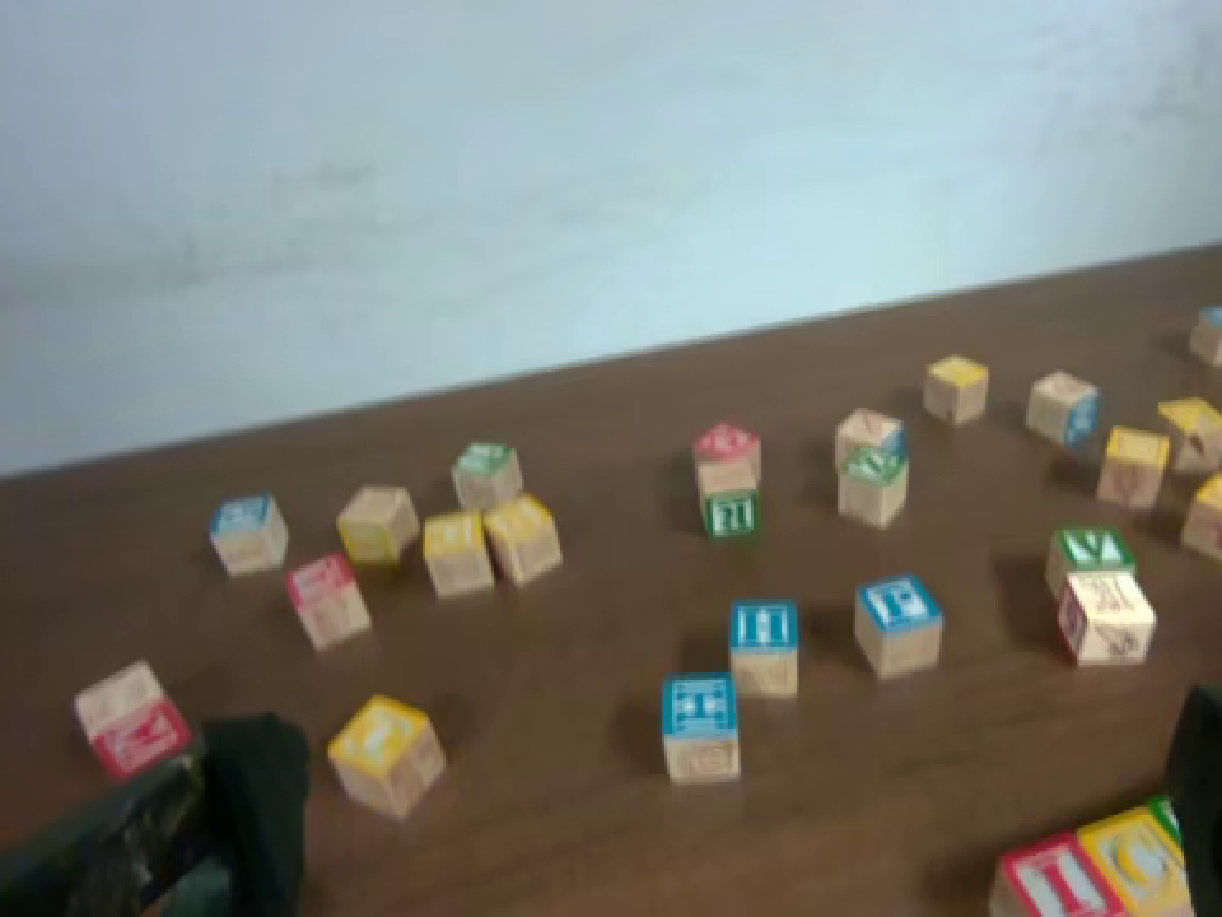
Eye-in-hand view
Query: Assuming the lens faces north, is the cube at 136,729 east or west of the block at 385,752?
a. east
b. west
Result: b
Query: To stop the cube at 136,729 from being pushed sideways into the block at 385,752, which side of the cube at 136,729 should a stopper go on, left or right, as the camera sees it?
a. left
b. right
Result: b
